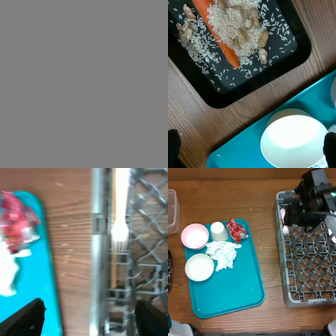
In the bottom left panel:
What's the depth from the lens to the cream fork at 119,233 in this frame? 25.5 centimeters.
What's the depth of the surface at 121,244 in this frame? 25.8 centimeters.
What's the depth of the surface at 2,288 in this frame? 36.8 centimeters.
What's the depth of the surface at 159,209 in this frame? 26.4 centimeters.
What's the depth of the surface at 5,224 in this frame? 33.0 centimeters.
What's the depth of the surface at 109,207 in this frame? 27.6 centimeters.
